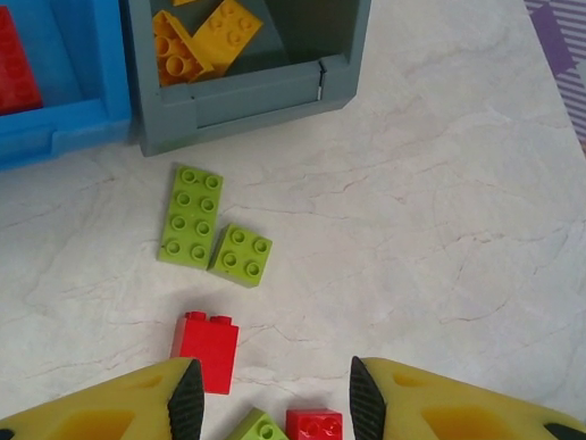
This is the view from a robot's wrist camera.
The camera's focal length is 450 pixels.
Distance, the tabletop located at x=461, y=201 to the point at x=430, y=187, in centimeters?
3.5

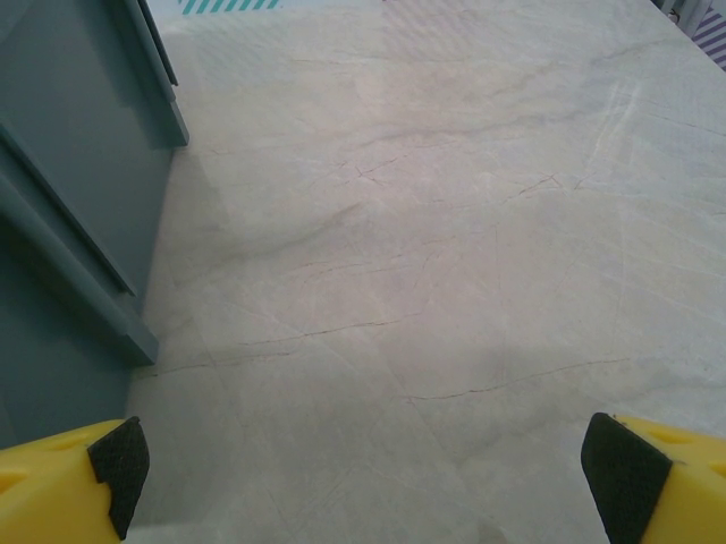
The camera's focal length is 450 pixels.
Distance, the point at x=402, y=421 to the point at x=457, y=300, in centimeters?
5.7

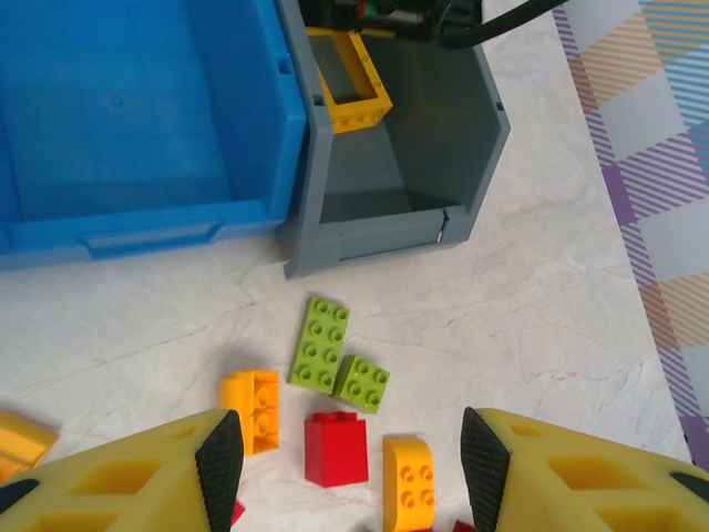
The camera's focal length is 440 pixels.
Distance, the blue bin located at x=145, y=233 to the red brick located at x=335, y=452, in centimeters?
17.2

